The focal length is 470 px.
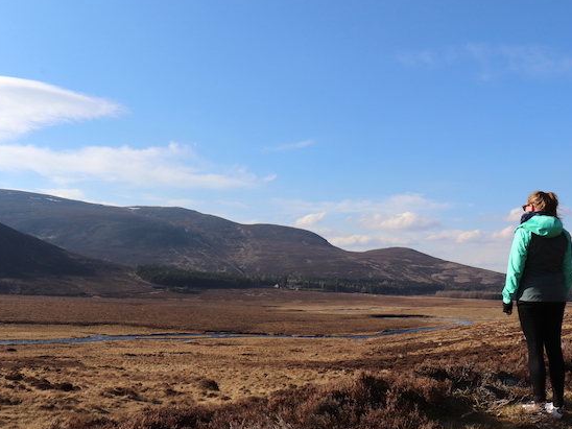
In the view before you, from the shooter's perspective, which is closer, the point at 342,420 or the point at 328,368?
the point at 342,420

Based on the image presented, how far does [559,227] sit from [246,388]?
2052 cm

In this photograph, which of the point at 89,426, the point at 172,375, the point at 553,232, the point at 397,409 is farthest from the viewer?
the point at 172,375

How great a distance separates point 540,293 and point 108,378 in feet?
88.1

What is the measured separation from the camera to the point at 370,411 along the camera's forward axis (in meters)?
7.03

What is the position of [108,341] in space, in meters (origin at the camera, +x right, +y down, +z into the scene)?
(-20.92, 14.99, 56.15)

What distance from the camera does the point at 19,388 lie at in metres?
22.3

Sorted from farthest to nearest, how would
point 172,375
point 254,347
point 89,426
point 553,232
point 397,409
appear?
point 254,347 > point 172,375 > point 89,426 > point 397,409 > point 553,232

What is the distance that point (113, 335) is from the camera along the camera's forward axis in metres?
66.9

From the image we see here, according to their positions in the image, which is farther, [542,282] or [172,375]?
[172,375]

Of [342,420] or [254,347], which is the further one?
[254,347]

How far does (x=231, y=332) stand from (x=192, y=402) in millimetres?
56485

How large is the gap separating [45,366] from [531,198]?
32.8 meters

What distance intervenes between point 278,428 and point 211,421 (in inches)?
109

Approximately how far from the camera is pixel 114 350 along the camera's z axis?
4656 cm

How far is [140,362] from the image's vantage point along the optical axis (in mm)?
36692

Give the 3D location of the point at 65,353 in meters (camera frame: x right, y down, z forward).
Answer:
(-19.98, 12.57, 43.29)

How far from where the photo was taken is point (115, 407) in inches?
772

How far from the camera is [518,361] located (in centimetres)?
1136

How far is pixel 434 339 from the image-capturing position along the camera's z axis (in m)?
52.5

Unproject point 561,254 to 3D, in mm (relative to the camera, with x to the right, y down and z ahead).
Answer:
(3596, 520, 6113)

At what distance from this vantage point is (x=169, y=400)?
2116cm

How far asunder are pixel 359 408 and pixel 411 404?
32.5 inches
